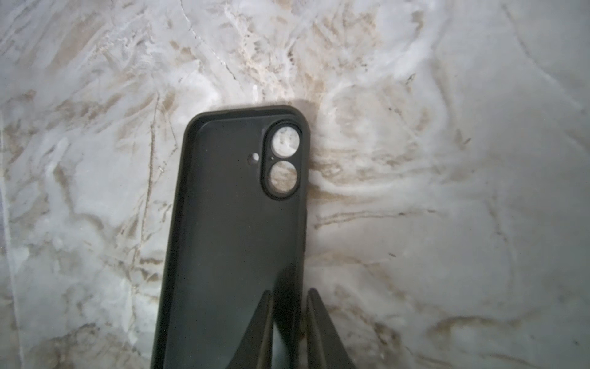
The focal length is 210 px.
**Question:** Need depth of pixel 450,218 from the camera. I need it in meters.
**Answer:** 0.089 m

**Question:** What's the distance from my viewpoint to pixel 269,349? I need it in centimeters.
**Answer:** 8.1 cm

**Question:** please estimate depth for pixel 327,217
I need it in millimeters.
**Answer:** 101 mm

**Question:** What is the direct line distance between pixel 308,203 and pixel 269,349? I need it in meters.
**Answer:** 0.059 m

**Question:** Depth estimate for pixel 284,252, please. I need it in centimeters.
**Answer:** 10.2 cm

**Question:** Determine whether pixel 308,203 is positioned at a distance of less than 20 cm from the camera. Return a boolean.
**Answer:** true

